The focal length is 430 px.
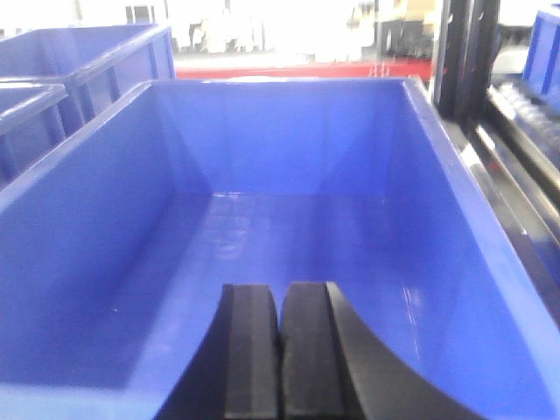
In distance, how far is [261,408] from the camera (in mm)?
70

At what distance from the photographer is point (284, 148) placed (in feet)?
1.97

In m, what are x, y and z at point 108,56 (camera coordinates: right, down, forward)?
(-0.279, -0.230, 0.720)

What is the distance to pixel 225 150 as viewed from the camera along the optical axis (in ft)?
2.00

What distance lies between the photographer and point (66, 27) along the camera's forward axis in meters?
1.05

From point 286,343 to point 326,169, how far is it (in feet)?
1.74

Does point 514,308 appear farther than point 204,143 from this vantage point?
No

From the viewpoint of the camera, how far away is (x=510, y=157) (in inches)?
28.13

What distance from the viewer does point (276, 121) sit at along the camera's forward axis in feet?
1.91

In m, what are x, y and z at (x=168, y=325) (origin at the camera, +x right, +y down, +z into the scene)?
(-0.109, 0.128, 0.432)

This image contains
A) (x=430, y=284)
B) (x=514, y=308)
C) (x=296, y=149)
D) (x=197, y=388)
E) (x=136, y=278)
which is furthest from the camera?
(x=296, y=149)

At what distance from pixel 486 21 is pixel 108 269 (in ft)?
2.60

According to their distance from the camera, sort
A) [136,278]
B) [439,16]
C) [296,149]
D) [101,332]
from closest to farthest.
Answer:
[101,332] → [136,278] → [296,149] → [439,16]

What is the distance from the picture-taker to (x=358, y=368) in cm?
7.7

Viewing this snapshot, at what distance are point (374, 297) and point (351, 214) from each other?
152 mm

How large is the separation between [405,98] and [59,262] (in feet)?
1.31

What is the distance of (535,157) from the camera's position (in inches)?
27.08

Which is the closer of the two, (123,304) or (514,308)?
(514,308)

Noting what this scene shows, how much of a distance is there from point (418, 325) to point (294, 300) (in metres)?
0.34

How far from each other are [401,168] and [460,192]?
0.656 feet

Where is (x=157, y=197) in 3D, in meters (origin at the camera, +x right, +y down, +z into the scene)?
(-0.162, 0.002, 0.580)

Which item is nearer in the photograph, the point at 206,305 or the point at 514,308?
the point at 514,308

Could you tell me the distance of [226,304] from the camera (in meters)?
0.10
